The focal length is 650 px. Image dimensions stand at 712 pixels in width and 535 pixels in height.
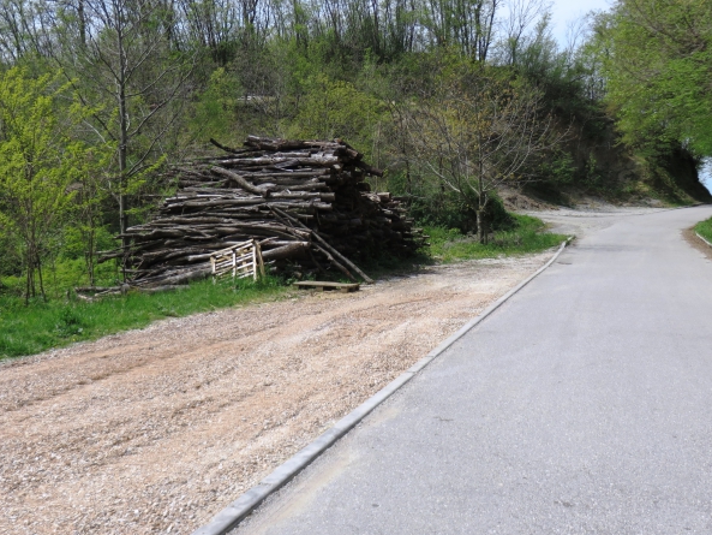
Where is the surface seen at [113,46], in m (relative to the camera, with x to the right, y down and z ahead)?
(-6.60, -6.01, 17.70)

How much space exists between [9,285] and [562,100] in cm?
5447

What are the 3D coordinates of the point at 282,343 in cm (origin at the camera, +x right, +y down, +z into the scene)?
(-102, 106, 910)

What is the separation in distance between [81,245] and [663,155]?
58631mm

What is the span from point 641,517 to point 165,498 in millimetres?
2924

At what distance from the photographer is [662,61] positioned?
2320 cm

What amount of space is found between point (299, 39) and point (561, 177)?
24329 millimetres

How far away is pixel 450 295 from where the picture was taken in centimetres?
1406

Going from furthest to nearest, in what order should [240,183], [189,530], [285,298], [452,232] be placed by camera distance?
[452,232]
[240,183]
[285,298]
[189,530]

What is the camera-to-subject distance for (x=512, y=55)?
5628 cm

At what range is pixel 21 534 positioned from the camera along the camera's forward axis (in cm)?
373

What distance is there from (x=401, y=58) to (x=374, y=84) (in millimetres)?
18254

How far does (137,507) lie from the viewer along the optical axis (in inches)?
159

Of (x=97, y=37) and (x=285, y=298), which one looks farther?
(x=97, y=37)

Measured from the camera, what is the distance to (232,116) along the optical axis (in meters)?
34.1

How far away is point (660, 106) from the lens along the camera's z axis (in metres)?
27.5

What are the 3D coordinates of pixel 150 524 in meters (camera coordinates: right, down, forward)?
(-1.21, 1.52, 3.83)

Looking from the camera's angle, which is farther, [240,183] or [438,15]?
[438,15]

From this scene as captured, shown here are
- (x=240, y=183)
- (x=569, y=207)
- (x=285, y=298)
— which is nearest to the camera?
(x=285, y=298)

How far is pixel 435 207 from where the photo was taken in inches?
1165

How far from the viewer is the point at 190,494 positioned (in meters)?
4.24

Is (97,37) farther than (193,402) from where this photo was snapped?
Yes

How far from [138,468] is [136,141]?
62.7 ft
